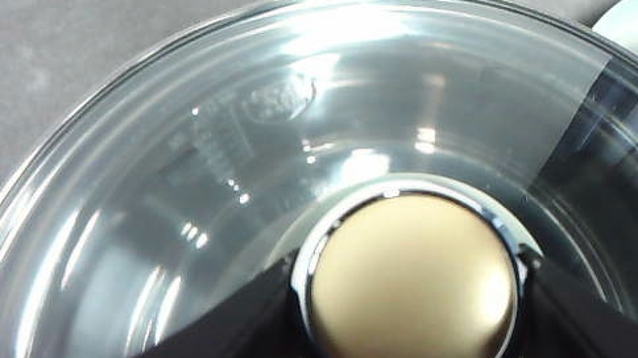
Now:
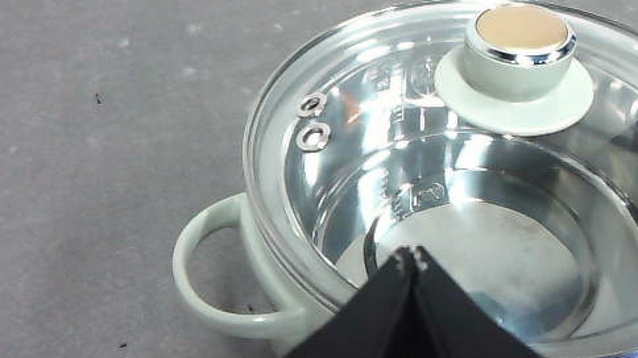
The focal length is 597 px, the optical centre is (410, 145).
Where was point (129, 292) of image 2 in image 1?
out of view
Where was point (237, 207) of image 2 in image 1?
out of view
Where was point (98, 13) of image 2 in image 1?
out of view
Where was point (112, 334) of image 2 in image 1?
out of view
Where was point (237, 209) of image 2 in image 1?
out of view
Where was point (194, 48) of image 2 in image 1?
out of view
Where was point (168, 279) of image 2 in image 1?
out of view
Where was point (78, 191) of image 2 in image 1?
out of view
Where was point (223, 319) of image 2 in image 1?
out of view
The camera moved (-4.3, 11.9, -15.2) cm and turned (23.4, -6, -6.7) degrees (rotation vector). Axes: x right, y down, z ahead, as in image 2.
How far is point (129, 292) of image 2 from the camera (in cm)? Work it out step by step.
In image 1: out of view, so can't triangulate
Depth by eye ≈ 37.1 cm
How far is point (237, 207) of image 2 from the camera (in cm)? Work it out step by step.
In image 1: out of view, so can't triangulate
Depth by eye ≈ 26.7 cm
